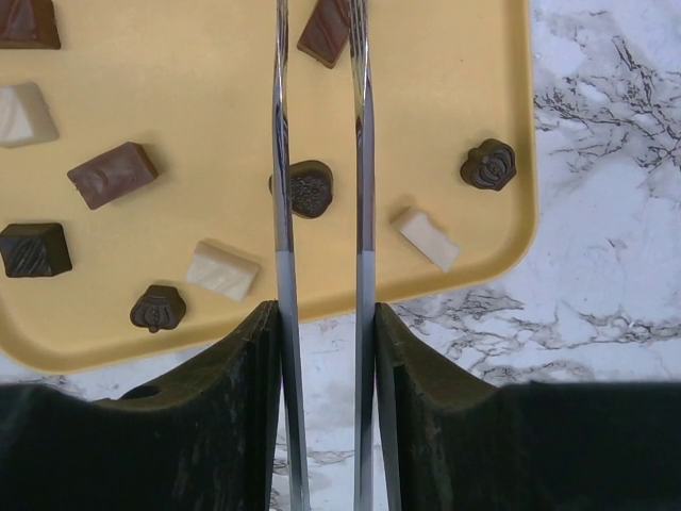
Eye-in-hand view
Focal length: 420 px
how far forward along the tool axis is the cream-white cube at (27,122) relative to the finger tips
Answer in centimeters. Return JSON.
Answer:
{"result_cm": 9}
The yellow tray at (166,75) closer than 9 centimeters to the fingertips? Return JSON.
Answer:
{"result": false}
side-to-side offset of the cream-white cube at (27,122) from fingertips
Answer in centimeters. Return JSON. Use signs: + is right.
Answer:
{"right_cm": -14}
